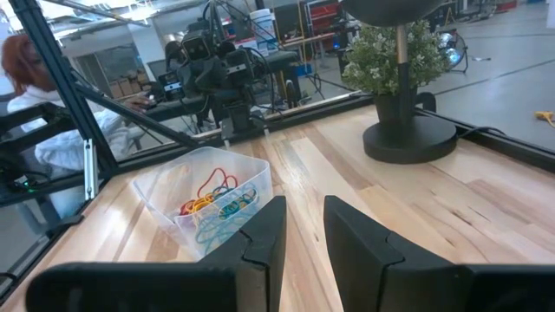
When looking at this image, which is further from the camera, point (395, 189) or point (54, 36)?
point (54, 36)

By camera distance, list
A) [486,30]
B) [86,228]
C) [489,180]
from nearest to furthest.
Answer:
1. [489,180]
2. [86,228]
3. [486,30]

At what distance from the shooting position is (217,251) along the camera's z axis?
0.210 feet

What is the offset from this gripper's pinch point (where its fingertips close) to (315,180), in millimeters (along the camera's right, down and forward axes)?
(50, 18, 359)

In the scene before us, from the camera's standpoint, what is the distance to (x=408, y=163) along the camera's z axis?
450 millimetres

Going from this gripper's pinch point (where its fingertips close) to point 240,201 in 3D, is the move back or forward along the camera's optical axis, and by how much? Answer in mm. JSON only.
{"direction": "forward", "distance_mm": 241}

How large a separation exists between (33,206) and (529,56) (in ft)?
16.092

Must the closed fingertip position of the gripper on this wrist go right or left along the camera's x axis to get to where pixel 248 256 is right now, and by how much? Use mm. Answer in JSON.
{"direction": "left", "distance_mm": 17}

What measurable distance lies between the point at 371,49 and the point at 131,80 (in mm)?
4444

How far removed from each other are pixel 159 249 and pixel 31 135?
22.71 inches

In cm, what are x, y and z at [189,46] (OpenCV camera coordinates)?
(-17.1, -21.6, 53.9)

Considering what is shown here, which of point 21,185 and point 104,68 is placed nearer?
point 21,185

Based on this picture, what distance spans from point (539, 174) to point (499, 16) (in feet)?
20.252

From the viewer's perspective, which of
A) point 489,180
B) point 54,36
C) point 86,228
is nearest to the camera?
point 489,180

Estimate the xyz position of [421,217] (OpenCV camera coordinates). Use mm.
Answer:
(170, 71, 334)

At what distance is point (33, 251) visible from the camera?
0.473 m

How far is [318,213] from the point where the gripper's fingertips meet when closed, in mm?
288

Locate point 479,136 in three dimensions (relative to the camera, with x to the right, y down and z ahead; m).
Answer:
(0.323, -0.036, 0.450)

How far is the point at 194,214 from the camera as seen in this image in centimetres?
31.7

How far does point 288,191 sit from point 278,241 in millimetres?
387

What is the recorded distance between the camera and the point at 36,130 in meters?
0.700

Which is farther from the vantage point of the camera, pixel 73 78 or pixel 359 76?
pixel 73 78

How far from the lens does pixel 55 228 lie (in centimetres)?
51.2

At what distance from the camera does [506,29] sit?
448.2cm

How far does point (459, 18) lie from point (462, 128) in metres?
5.702

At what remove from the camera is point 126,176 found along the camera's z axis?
2.293 feet

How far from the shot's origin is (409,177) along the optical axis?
1.362 ft
